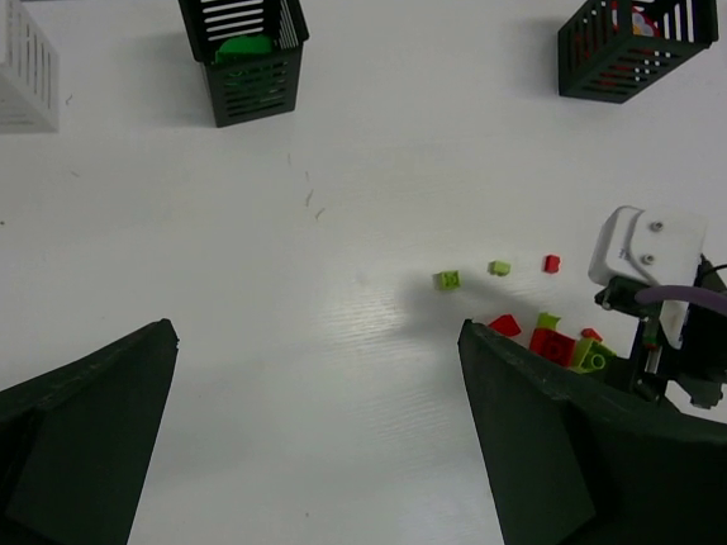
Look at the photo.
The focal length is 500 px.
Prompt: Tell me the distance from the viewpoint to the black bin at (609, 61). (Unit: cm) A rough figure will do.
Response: 45 cm

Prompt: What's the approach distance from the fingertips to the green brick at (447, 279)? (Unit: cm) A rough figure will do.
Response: 20 cm

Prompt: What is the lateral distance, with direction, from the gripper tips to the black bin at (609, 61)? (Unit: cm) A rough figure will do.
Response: right by 26 cm

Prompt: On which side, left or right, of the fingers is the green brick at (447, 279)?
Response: right

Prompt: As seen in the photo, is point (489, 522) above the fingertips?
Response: no

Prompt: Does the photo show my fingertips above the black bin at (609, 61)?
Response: no

